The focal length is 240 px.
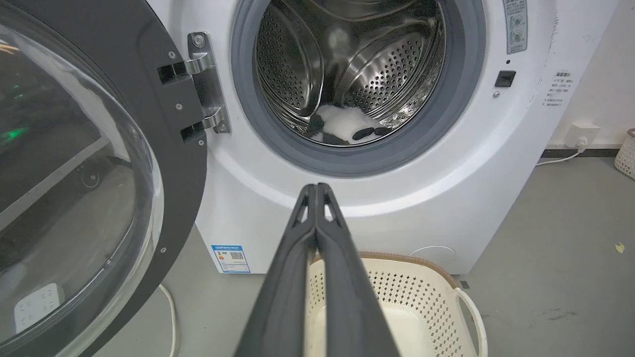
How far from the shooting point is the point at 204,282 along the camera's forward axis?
631mm

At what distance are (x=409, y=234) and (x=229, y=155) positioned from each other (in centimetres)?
38.7

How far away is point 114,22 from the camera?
9.01 inches

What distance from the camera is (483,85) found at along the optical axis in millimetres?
351

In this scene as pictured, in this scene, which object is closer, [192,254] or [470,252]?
[470,252]

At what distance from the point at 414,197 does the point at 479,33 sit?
0.875 feet

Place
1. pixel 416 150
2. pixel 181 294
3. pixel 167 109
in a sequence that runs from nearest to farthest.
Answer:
1. pixel 167 109
2. pixel 416 150
3. pixel 181 294

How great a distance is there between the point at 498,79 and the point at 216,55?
40.6 cm

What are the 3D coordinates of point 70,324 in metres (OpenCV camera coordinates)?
(-0.264, 0.146, 0.247)

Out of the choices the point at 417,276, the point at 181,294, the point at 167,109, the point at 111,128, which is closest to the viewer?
the point at 111,128

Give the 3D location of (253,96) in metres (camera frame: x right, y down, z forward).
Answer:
(-0.096, -0.142, 0.376)

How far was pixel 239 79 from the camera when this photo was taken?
1.182ft

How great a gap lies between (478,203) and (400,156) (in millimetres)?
186

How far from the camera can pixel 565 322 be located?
52.8cm

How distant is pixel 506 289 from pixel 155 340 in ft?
2.76

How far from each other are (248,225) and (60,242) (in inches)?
11.44

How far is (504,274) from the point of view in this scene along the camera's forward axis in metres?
0.63

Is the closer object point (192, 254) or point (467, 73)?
point (467, 73)

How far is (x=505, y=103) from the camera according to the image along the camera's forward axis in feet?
1.19

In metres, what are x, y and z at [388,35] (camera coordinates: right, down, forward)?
(0.191, -0.406, 0.636)

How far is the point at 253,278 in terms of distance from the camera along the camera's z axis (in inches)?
25.15

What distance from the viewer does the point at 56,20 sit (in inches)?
7.65
